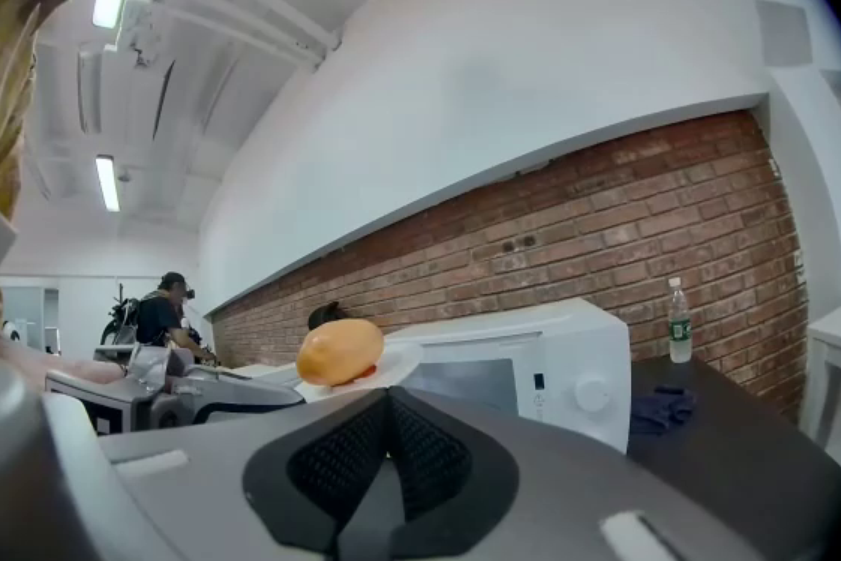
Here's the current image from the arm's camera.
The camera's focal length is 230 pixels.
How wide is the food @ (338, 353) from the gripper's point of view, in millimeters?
83 millimeters

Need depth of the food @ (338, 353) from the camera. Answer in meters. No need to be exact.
0.21 meters

